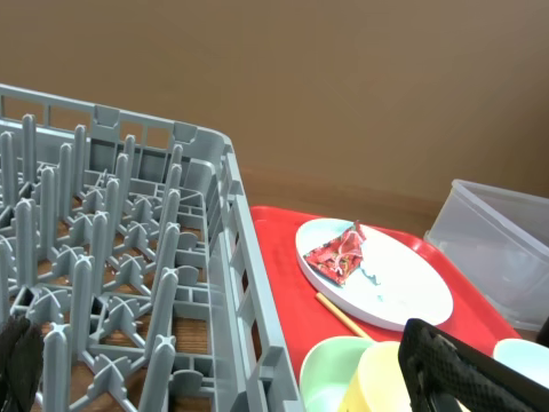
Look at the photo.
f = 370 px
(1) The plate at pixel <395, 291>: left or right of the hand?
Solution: right
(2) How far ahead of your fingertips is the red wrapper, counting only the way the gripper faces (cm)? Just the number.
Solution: 29.4
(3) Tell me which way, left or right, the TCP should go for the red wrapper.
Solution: right
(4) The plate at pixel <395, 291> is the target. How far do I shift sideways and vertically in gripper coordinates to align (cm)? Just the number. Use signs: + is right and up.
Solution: (20.0, -20.2)
